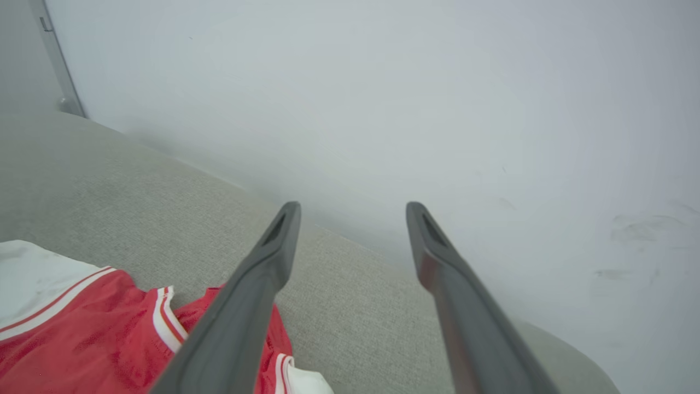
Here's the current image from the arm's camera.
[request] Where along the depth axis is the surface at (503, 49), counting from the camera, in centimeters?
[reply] I'd estimate 34.9 cm.
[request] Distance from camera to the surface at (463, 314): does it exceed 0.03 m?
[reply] yes
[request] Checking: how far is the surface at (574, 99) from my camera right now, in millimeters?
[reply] 343 mm or so.
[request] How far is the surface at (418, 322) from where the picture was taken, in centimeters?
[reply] 30.3 cm.
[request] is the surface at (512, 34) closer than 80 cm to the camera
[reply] yes
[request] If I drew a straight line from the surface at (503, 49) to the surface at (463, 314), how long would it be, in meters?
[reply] roughly 0.404 m
